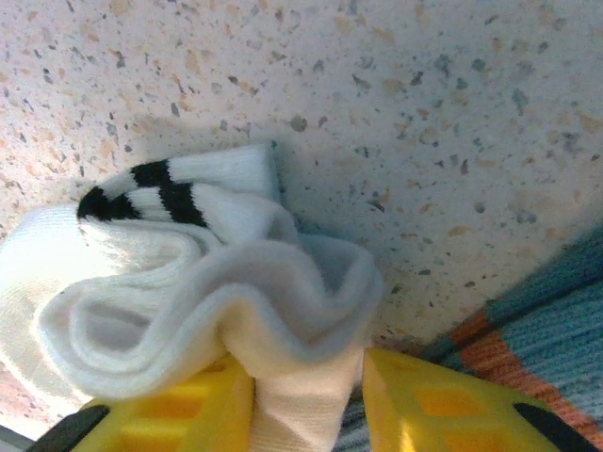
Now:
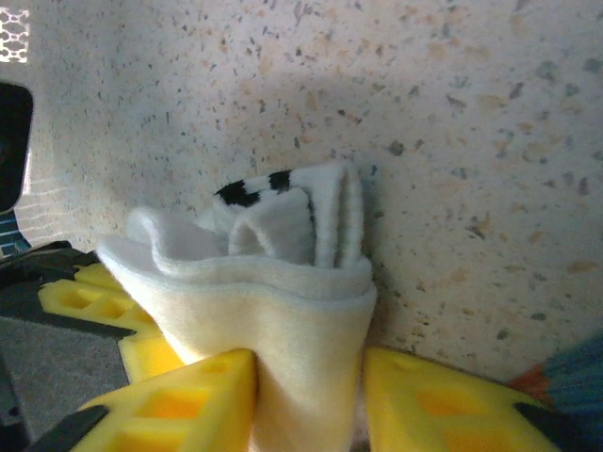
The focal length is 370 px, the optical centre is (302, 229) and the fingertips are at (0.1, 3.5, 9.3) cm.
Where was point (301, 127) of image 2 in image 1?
[180, 92]
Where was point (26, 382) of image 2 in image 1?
out of view
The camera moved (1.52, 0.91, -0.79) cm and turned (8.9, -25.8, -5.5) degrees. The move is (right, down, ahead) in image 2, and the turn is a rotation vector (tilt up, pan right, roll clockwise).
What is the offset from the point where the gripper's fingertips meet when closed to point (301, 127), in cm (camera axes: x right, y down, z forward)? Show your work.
Same point in image 1: (180, 92)
Lens distortion: small
With the camera's turn undone = (180, 92) rotated by (-8.9, 25.8, 5.5) degrees = (363, 156)
Parallax in x = 363 - 301 = 62 px
Pixels from centre = 363 - 302 = 61 px
Depth = (focal length * move right - pixels from centre * move ahead) / parallax = (370 * 1.52 - 61 * (-0.79)) / 62 = (562.4 - (-48.19)) / 62 = 610.59 / 62 = 9.8 cm
Right of the camera = (x - centre x) * depth / focal length = (301 - 302) * 9.8 / 370 = 0.0 cm
Down from the camera = (y - centre y) * depth / focal length = (127 - 229) * 9.8 / 370 = -2.7 cm
From the fingertips = (right, down, depth) - fingertips = (0.0, -2.7, 9.8) - (0.1, 3.5, 9.3) = (-0.1, -6.2, 0.5) cm
Between the fingers? no
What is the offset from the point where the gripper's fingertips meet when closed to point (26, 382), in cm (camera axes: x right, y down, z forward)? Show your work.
Same point in image 1: out of view, so can't triangulate
Depth by eye: about 9.6 cm
Right of the camera = (x - centre x) * depth / focal length = (26 - 302) * 9.6 / 370 = -7.2 cm
Down from the camera = (y - centre y) * depth / focal length = (382 - 229) * 9.6 / 370 = 4.0 cm
From the fingertips = (right, down, depth) - fingertips = (-7.2, 4.0, 9.6) - (0.1, 3.5, 9.3) = (-7.3, 0.5, 0.3) cm
Between the fingers? no
